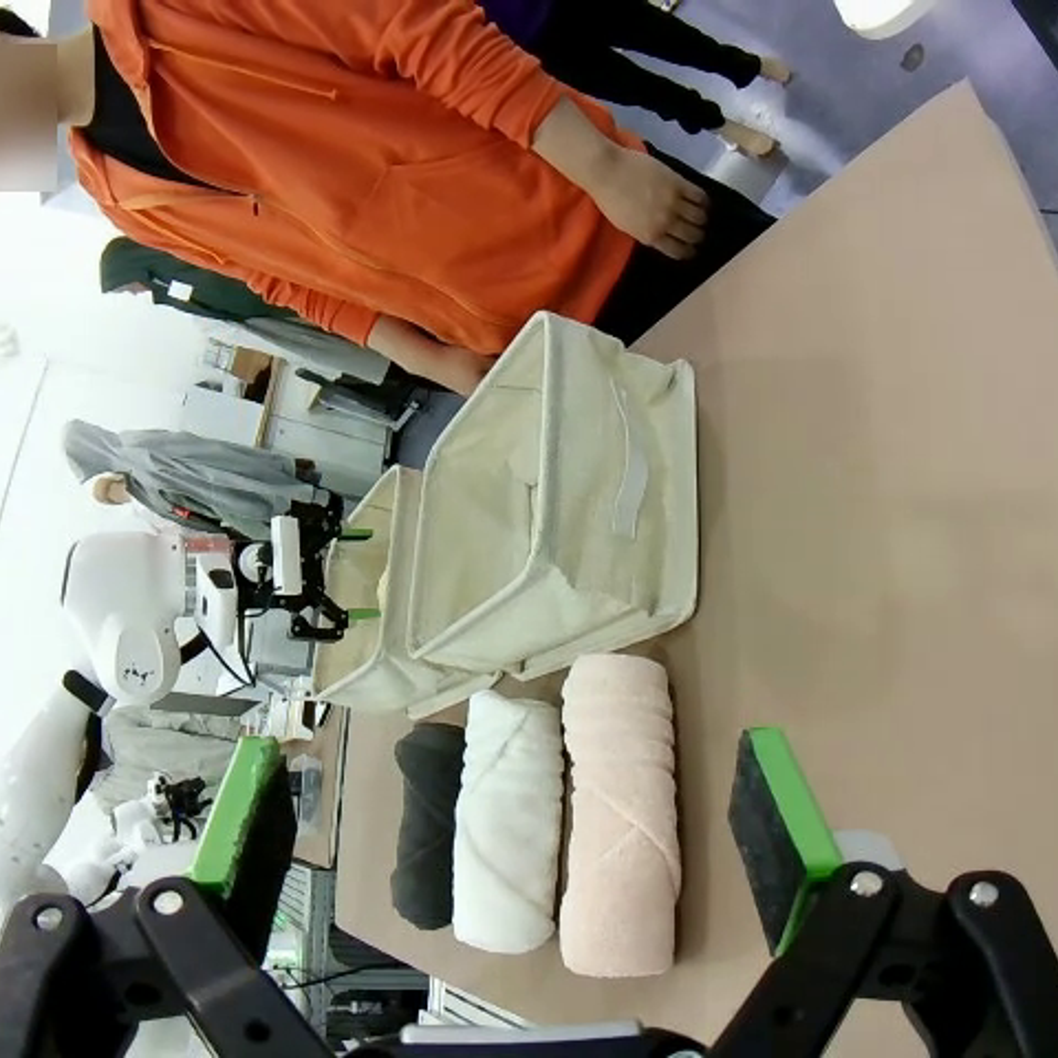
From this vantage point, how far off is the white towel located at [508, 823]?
It's roughly 61.6 cm from the lens.
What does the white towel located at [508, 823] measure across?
About 8.7 cm across.
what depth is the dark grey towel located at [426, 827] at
Depth: 75.5 cm.
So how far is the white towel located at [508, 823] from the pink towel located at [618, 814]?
I get 15.4 cm.
